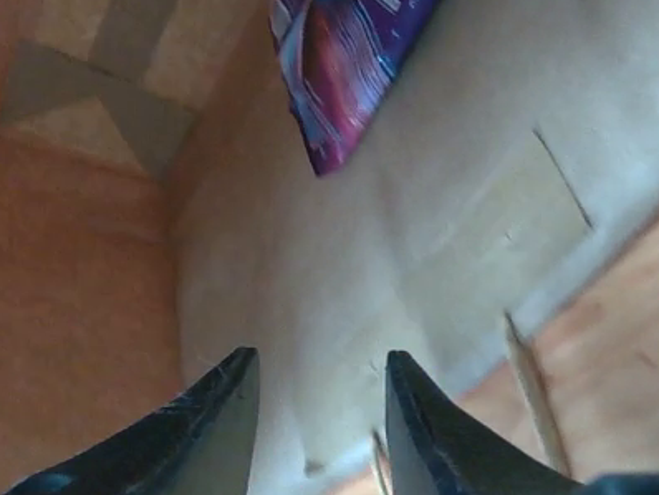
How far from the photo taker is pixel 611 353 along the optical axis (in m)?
0.162

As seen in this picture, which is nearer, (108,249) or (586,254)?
(586,254)

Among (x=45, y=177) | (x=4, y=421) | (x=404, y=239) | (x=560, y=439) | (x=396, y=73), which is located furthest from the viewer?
(x=45, y=177)

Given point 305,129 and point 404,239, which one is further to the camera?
point 305,129

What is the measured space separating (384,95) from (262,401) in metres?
0.155

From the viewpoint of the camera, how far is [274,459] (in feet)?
0.963

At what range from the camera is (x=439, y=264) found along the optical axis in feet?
0.728

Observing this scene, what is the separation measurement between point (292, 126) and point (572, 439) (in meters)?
0.215

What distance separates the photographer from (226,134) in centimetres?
40.2

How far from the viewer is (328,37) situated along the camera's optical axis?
0.282 metres

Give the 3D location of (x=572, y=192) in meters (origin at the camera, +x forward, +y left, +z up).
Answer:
(0.180, -0.069, 0.015)

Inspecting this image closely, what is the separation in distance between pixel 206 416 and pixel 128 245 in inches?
12.28

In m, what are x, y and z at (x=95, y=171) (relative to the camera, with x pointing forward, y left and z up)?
(0.419, 0.150, 0.048)

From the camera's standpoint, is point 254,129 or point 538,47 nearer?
point 538,47

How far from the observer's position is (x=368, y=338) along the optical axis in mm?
248

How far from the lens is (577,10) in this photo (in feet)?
0.627

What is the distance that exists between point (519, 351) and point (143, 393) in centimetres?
21.9

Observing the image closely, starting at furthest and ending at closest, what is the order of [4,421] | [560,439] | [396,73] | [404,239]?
1. [4,421]
2. [396,73]
3. [404,239]
4. [560,439]

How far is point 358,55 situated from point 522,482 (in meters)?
0.221

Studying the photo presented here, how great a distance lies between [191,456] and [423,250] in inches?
6.19

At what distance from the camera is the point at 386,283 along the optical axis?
24.5 cm

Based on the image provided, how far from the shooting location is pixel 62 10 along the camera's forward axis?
1.180 ft

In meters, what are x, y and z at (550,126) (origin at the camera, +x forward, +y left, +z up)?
(0.191, -0.066, 0.036)
